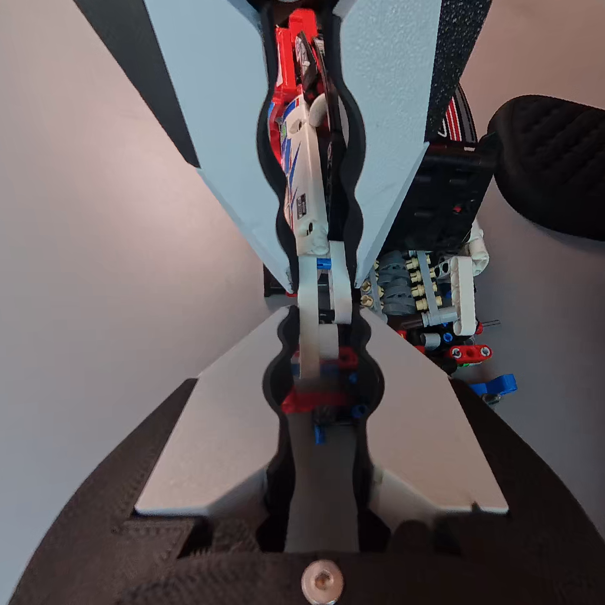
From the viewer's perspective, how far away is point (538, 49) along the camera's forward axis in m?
0.362

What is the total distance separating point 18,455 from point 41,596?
0.126 meters

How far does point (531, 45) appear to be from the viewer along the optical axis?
36.2 centimetres

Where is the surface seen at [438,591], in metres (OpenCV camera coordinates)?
(0.019, 0.041, 0.043)

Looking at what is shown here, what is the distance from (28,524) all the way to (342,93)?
0.189 meters

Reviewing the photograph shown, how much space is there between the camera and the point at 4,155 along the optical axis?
0.705 ft

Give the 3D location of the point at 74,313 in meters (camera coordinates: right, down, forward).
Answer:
(-0.108, 0.008, 0.177)

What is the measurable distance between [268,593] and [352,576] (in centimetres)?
1.2

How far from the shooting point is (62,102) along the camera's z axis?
239mm

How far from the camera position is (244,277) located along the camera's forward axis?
0.200 m

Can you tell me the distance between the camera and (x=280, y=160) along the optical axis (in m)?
0.207

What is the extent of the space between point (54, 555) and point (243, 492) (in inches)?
1.20

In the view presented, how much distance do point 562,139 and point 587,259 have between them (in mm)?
96

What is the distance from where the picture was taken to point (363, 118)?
0.345 ft

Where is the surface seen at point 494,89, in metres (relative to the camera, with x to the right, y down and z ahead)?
(0.171, -0.181, 0.319)

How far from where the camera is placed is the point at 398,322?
168 mm

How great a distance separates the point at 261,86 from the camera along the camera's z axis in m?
0.099
